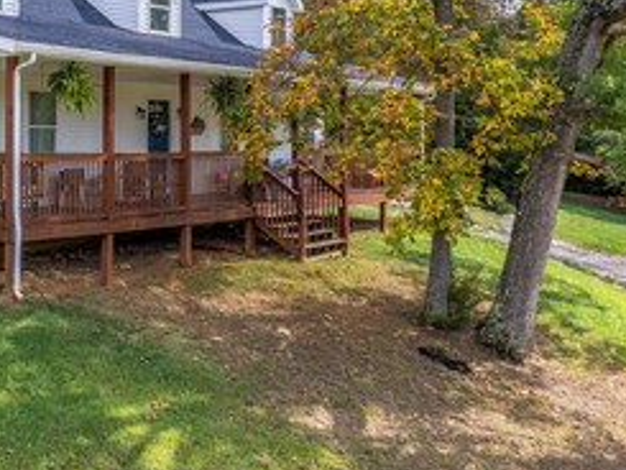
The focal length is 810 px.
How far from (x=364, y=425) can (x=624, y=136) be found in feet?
16.2

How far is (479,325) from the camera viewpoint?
12.4m

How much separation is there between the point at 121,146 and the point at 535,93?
860 centimetres

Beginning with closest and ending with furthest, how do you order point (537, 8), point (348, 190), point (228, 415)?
point (228, 415) < point (537, 8) < point (348, 190)

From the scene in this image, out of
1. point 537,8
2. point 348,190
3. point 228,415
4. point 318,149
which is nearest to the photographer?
point 228,415

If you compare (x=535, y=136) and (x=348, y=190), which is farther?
(x=348, y=190)

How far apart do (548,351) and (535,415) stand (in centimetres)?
256

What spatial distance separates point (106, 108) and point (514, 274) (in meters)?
6.30

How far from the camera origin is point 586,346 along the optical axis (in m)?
13.0

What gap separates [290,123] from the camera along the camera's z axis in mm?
13136

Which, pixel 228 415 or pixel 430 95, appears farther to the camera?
pixel 430 95

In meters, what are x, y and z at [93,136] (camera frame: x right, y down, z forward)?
(-4.21, -1.87, 15.00)

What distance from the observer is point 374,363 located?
34.4 ft

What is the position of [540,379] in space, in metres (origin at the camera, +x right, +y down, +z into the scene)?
(2.81, 1.76, 11.30)

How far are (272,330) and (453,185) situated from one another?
9.76 ft

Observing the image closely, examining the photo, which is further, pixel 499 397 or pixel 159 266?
pixel 159 266

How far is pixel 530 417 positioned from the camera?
9947 millimetres

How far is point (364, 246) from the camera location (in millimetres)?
17102

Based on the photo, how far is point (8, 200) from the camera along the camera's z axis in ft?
33.0

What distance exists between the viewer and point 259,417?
8.17 m

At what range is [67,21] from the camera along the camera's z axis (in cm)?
1386

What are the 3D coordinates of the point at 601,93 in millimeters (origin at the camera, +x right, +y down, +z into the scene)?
(3581, -1842, 10724)

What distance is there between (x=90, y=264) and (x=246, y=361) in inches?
172
